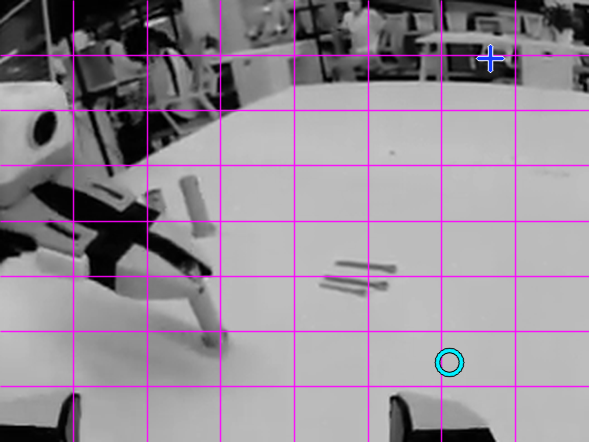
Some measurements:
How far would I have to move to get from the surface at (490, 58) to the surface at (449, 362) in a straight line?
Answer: 460.0 cm or so.
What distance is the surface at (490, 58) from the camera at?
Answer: Close to 375.2 cm.
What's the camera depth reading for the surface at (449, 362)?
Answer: Around 21.4 cm.
